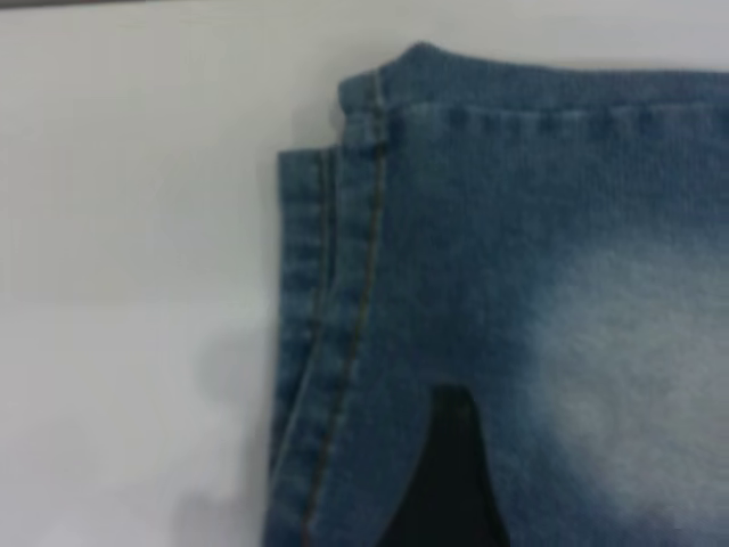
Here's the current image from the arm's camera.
how far is it the surface at (377, 327) to the surface at (56, 321)
Use metres. Reply in plain English. -> The surface at (377, 327) and the surface at (56, 321) are 0.108 meters apart.
the camera and the surface at (187, 464) more than 0.1 meters apart? True or false? -> true
How far away from the viewer does the surface at (580, 487) sit, in metres? Reply in plain English. -> From where the picture was taken, the surface at (580, 487) is about 0.232 meters away.
Find the distance between the surface at (668, 421) and the camera. Use metres. Reply in plain English. -> The range from the camera to the surface at (668, 421) is 0.240 meters.
In this picture, how far from the camera is the surface at (37, 231), in metres? Reply in plain English. -> The estimated depth of the surface at (37, 231) from the camera is 0.243 meters.
What's the spatial distance between the surface at (187, 464) and the surface at (37, 231), in metres? Reply in plain English. -> The actual distance between the surface at (187, 464) and the surface at (37, 231) is close to 0.096 meters.
Please tell me the depth of the surface at (56, 321) as seen from the camera. Use metres. Reply in plain English. -> Looking through the camera, the surface at (56, 321) is about 0.237 meters away.
